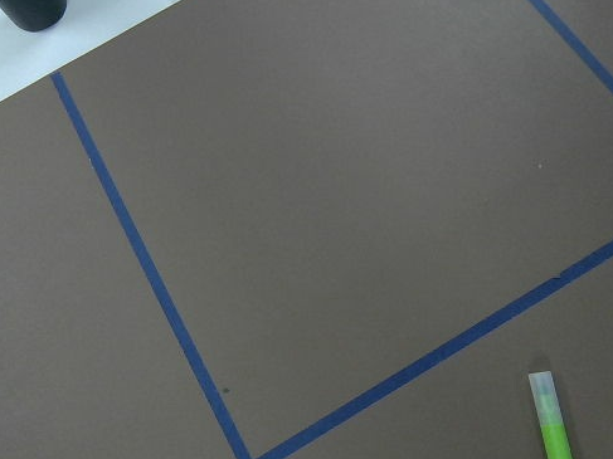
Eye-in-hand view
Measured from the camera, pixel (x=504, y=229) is 46 centimetres away.
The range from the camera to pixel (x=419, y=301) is 45 centimetres.
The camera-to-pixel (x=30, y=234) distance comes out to 50 centimetres.
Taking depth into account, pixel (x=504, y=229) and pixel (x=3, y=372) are 42 centimetres apart.
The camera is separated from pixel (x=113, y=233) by 49 centimetres.
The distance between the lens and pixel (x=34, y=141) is 53 centimetres.
